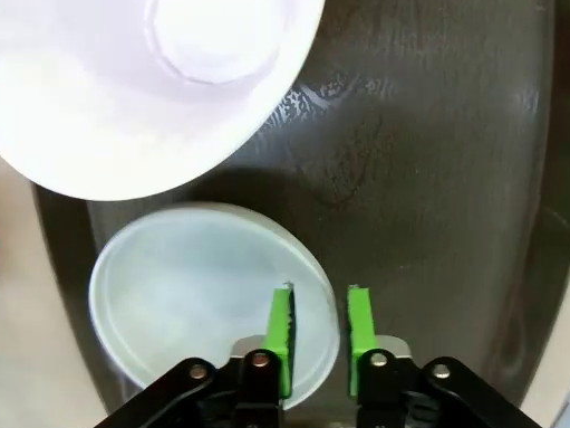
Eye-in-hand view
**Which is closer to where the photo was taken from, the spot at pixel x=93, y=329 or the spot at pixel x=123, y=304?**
the spot at pixel x=123, y=304

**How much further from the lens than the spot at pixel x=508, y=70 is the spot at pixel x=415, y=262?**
around 4.2 centimetres

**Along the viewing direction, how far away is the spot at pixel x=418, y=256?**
around 20.9 centimetres

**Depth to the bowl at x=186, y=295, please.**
around 19.0 centimetres

